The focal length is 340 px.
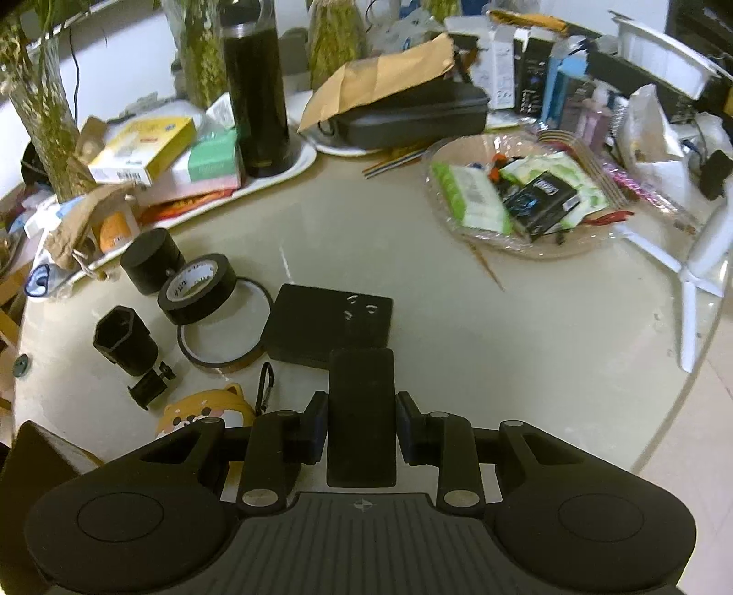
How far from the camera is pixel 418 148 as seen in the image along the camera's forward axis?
1.347 ft

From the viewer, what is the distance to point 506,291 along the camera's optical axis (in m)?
0.285

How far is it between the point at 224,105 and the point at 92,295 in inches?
11.20

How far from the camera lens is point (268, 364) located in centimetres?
23.3

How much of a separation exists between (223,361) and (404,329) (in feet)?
0.469

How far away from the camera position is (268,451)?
7.4 centimetres

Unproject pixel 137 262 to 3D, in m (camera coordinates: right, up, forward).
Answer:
(-0.204, 0.051, 0.259)

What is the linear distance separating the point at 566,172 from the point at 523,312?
0.688 feet

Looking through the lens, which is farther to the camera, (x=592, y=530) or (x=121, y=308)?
(x=121, y=308)

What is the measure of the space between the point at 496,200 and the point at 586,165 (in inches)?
7.35

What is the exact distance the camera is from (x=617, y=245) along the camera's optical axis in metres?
0.323

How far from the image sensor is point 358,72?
13.51 inches

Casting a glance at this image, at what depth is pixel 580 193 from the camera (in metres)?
0.297

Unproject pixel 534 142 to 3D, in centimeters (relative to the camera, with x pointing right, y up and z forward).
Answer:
(25.7, 26.3, 41.9)

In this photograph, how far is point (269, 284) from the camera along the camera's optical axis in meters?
0.297

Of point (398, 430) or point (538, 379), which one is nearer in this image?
point (398, 430)

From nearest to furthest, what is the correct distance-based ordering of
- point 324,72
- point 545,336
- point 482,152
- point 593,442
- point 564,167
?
1. point 593,442
2. point 545,336
3. point 564,167
4. point 482,152
5. point 324,72

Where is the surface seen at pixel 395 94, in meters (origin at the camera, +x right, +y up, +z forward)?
(0.040, 0.274, 0.355)

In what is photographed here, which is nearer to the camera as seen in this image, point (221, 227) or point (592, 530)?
point (592, 530)

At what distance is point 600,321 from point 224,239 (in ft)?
1.263

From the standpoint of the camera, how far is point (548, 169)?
331mm

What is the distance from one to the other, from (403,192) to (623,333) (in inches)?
11.04

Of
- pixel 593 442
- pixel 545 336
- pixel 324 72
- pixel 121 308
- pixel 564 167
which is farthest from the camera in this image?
pixel 324 72
